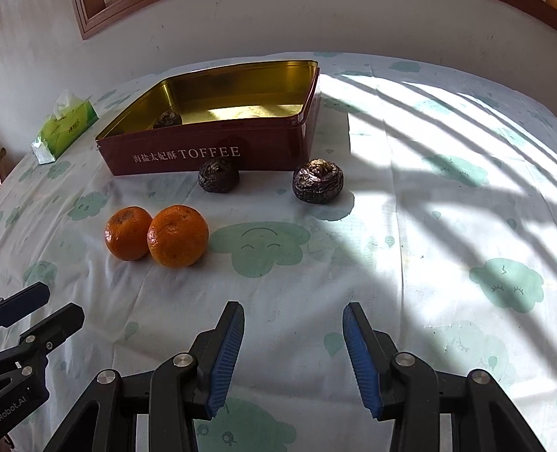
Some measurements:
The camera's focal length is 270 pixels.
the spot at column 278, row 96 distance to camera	0.333 metres
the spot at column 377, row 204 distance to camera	0.189 metres
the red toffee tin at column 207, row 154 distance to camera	0.227 metres
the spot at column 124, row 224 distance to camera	0.169 metres
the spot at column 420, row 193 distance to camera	0.192 metres
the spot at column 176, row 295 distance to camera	0.161 metres
